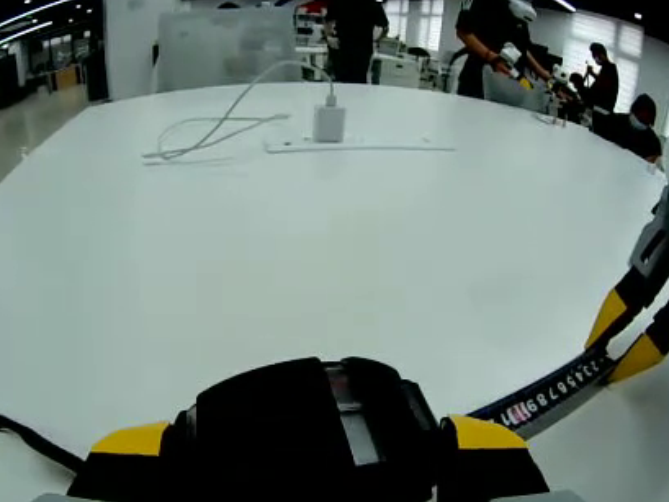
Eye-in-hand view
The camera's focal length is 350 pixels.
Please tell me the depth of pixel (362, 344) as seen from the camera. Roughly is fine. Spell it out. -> one hundred ninety-nine millimetres
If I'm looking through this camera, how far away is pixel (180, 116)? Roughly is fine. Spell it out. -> five hundred ninety-six millimetres
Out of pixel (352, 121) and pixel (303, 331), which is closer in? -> pixel (303, 331)
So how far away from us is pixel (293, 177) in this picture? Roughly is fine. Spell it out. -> three hundred seventy-eight millimetres
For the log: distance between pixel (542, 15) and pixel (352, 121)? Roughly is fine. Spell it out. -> six thousand seventy-six millimetres
